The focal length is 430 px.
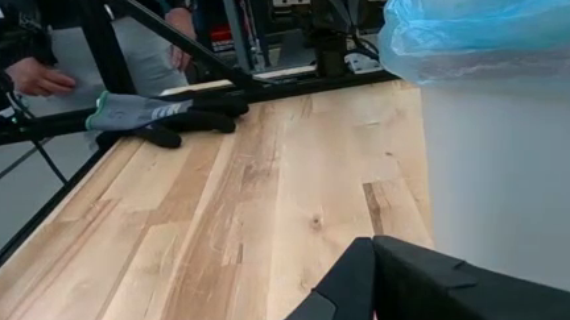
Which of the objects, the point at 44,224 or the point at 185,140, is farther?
the point at 185,140

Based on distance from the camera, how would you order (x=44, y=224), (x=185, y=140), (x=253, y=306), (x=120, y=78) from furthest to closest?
1. (x=120, y=78)
2. (x=185, y=140)
3. (x=44, y=224)
4. (x=253, y=306)

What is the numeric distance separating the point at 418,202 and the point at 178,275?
22.6 centimetres

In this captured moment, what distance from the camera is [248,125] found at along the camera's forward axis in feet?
2.17

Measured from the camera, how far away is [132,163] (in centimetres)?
61.3

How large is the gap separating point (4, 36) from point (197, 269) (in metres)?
0.62

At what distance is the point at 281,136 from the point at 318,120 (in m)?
0.06

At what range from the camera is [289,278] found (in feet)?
1.11

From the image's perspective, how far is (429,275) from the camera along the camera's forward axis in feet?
0.22

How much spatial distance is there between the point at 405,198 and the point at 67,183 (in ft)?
1.45

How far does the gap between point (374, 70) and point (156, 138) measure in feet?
1.21

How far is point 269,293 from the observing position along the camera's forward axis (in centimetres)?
32.8

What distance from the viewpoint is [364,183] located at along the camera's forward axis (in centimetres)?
44.4

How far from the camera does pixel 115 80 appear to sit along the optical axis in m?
0.74

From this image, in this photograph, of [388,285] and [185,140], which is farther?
[185,140]

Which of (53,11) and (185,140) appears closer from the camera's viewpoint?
(185,140)

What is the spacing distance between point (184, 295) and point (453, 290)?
32.0 centimetres

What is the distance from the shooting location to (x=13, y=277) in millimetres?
417

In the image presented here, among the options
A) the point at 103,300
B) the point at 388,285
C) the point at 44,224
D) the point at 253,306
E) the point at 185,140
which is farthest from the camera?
the point at 185,140

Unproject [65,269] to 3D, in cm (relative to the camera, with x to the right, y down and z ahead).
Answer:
(-20.2, 10.2, 41.3)

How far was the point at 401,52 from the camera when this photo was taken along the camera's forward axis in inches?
6.46

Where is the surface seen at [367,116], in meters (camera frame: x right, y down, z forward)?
(0.120, -0.062, 0.606)

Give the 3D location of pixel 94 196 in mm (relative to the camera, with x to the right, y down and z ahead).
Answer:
(-229, 46, 542)
